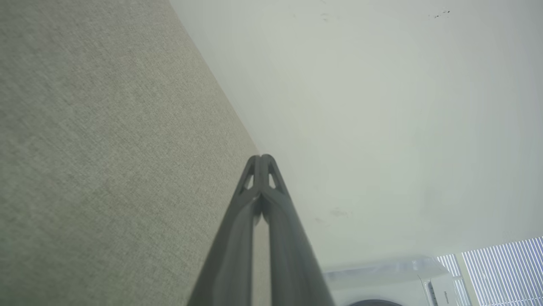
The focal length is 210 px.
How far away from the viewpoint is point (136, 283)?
14.6 cm

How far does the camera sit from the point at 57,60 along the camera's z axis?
5.48 inches

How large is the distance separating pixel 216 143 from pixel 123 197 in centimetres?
15.1

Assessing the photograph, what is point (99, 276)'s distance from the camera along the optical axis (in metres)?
0.128

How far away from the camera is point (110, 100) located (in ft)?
0.553

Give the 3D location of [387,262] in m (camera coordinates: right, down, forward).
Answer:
(0.581, 0.590, 1.031)

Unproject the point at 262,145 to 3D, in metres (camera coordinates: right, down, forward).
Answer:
(-0.031, 0.000, 0.701)

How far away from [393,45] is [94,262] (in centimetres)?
65.5

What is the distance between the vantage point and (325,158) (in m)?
0.714

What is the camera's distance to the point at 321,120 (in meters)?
0.639

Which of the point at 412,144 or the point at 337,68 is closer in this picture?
the point at 337,68

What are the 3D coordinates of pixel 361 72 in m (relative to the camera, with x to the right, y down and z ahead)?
(0.238, -0.195, 0.554)

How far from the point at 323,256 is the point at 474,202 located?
669mm

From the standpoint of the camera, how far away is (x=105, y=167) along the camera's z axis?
0.150m

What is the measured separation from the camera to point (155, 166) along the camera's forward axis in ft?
0.622

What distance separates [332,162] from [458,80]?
0.416 m

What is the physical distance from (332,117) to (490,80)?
0.433 metres

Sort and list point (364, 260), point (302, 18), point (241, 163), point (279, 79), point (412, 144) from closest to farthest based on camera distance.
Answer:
point (241, 163) < point (302, 18) < point (279, 79) < point (412, 144) < point (364, 260)

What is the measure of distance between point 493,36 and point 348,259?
103.2 cm

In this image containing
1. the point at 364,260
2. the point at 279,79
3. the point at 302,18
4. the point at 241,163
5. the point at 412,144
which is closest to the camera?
the point at 241,163

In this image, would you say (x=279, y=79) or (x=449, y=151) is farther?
(x=449, y=151)

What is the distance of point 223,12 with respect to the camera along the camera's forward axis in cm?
49.8

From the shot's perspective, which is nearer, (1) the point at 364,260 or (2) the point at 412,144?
(2) the point at 412,144
